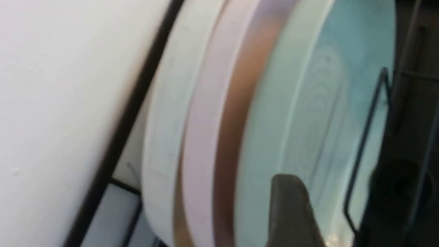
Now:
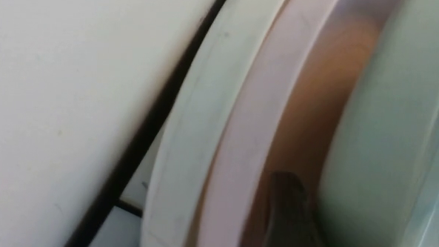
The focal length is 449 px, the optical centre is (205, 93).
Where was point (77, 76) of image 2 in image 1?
[70, 85]
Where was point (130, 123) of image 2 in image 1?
[111, 117]
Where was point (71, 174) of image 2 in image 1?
[71, 161]
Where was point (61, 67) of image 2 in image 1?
[58, 79]
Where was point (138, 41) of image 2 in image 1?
[112, 53]
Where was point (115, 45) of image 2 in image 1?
[95, 58]
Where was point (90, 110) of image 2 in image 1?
[81, 110]
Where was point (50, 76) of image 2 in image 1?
[51, 86]
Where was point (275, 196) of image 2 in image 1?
on the gripper
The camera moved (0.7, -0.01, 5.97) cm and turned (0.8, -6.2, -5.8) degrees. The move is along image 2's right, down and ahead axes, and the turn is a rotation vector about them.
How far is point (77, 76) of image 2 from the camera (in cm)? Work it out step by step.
In image 1: (70, 85)
Lens distortion: small
Corrected for the turn = (70, 85) rotated by (-0.8, 6.2, 5.8) degrees = (123, 81)
Parallax in x = 123 − 77 = 46 px
Pixels from centre = 123 − 205 = -82 px
Depth = (focal length × move right − pixels from centre × move ahead) ÷ parallax = (449 × 0.7 − (-82) × 5.97) ÷ 46 = (314.3 − (-489.54)) ÷ 46 = 803.84 ÷ 46 = 17.5 cm
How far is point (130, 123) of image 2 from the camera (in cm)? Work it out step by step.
In image 1: (111, 117)
Lens distortion: small
Corrected for the turn = (111, 117) rotated by (-0.8, 6.2, 5.8) degrees = (158, 116)
Parallax in x = 158 − 130 = 28 px
Pixels from centre = 158 − 205 = -47 px
Depth = (focal length × move right − pixels from centre × move ahead) ÷ parallax = (449 × 0.7 − (-47) × 5.97) ÷ 28 = (314.3 − (-280.59)) ÷ 28 = 594.89 ÷ 28 = 21.2 cm
